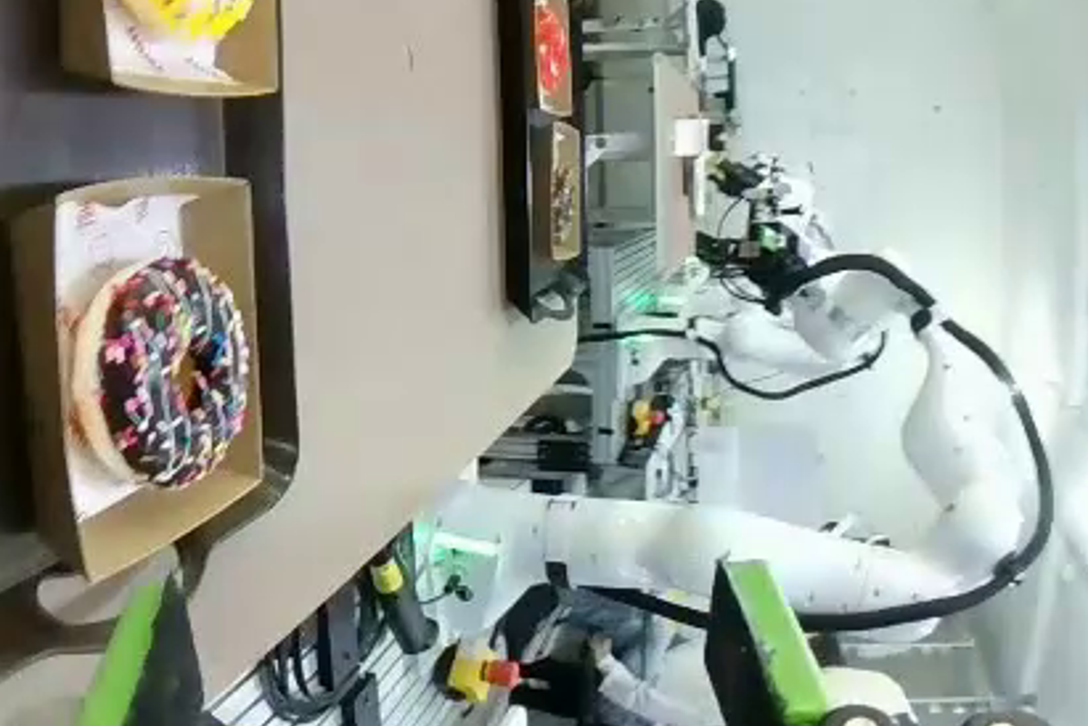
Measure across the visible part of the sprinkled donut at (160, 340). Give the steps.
Real size ~ 8.9 cm
Edge pixels: (161, 260), (161, 486)
Size in pixels = 486 - 260 = 226 px
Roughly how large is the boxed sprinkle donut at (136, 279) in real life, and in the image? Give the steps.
Real size ~ 15.1 cm
Edge pixels: (128, 180), (155, 553)
Size in pixels = sqrt((155 - 128)**2 + (553 - 180)**2) = 374 px
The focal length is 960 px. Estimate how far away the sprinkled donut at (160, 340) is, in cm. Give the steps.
Distance from the camera = focal length * real size / size in pixels = 960 * 8.9 / 226 = 37.8 cm
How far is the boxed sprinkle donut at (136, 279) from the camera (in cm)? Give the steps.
Distance from the camera = focal length * real size / size in pixels = 960 * 15.1 / 374 = 38.8 cm
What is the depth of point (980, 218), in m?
4.372
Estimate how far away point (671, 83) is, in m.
2.654
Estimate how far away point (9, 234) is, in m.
0.329
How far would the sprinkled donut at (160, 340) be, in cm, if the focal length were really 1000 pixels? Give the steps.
Distance from the camera = focal length * real size / size in pixels = 1000 * 8.9 / 226 = 39.4 cm
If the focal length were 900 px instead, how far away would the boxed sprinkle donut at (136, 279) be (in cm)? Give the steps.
Distance from the camera = focal length * real size / size in pixels = 900 * 15.1 / 374 = 36.3 cm
